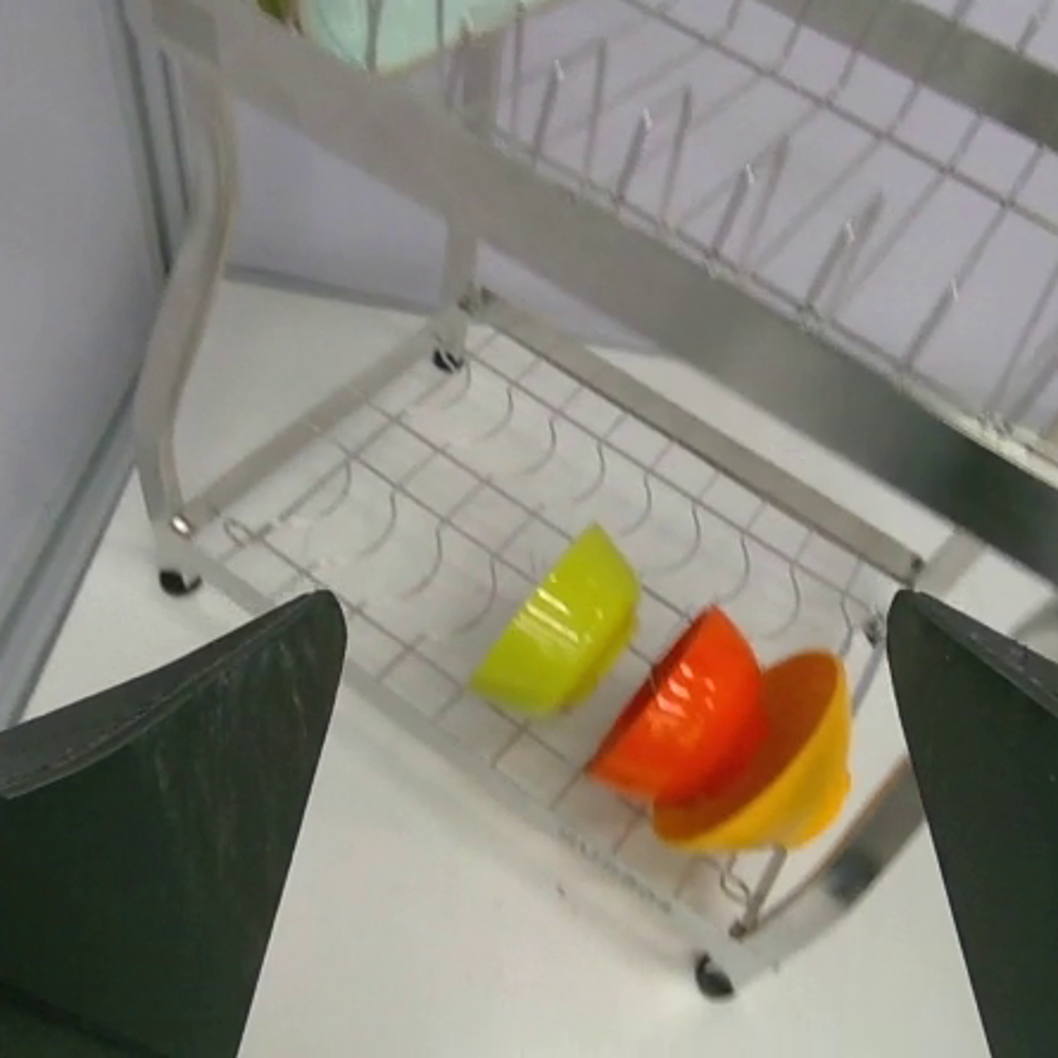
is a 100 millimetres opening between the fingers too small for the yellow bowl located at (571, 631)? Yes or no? no
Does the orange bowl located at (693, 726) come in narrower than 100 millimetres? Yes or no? yes
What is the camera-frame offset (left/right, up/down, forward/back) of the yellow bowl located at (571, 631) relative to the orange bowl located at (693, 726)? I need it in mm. left by 56 millimetres / up by 42 millimetres / forward by 14 millimetres
